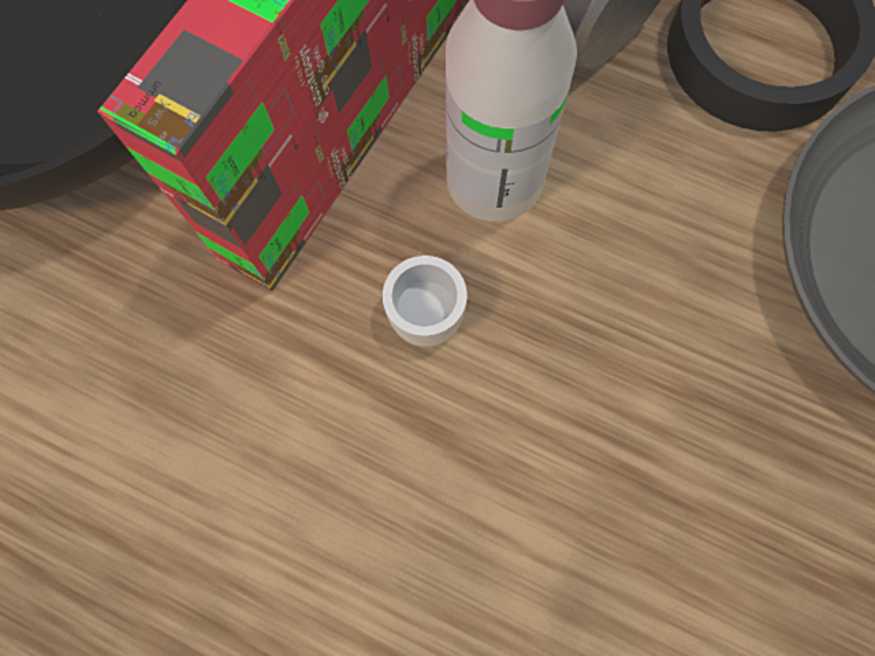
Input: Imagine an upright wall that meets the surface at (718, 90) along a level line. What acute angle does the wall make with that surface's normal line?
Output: 90°
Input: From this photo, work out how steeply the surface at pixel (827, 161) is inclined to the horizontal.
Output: 33°
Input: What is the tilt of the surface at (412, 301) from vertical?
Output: 90°
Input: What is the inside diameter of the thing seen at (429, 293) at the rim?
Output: 2.8 centimetres
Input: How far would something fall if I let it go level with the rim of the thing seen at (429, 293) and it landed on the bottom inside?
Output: 2.0 centimetres
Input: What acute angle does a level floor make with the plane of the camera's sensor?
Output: 16°
